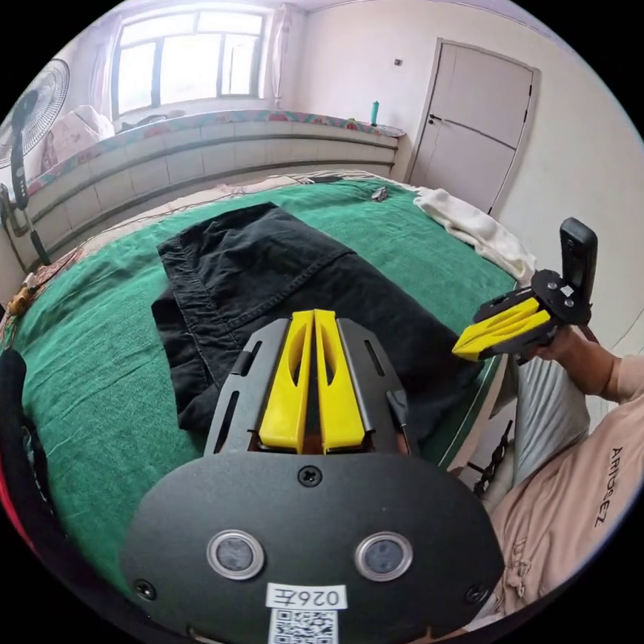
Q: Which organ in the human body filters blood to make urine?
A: The kidney
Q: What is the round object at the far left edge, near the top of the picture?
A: An electric fan
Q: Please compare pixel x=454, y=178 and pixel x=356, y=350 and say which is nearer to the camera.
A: Pixel x=356, y=350
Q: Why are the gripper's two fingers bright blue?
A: The gripper's fingers are yellow, not blue.
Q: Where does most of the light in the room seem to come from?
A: Daylight through the window
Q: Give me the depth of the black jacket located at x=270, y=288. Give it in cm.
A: 29.5 cm
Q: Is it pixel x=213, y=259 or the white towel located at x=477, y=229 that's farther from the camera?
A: The white towel located at x=477, y=229
